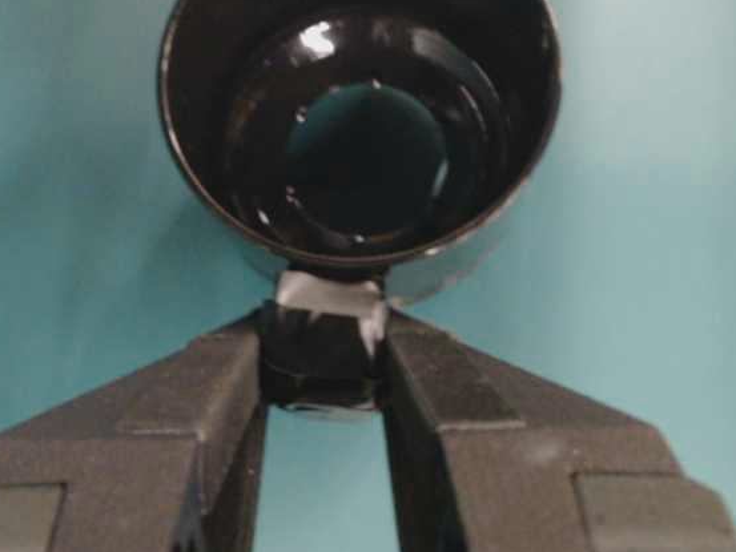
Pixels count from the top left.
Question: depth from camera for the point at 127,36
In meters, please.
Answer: 0.223 meters

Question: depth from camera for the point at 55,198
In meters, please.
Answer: 0.212 meters

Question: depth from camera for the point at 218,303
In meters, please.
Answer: 0.208 meters

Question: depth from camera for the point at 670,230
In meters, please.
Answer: 0.220 meters

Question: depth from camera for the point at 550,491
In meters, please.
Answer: 0.080 meters

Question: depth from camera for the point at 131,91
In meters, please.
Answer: 0.220 meters

